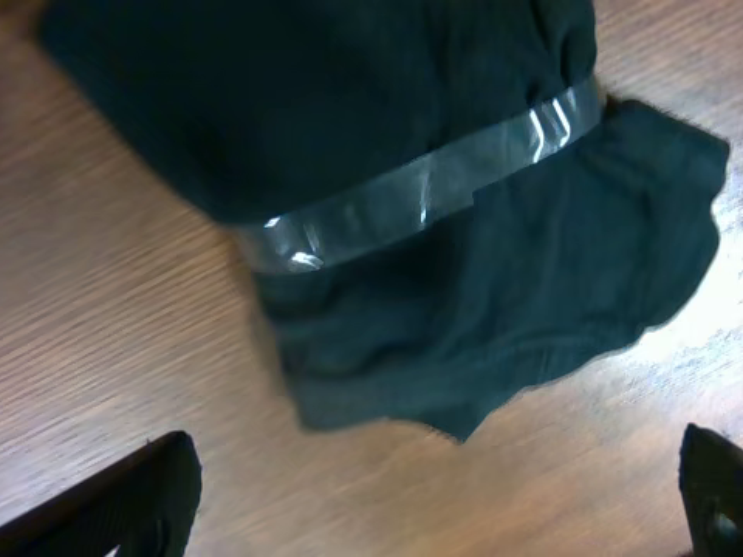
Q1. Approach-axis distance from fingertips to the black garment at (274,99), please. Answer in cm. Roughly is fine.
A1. 5 cm

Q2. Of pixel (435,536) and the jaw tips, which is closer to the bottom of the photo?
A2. pixel (435,536)

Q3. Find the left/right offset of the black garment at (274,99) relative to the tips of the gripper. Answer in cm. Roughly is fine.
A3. 3 cm to the left

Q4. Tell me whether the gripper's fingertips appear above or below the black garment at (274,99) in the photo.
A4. below

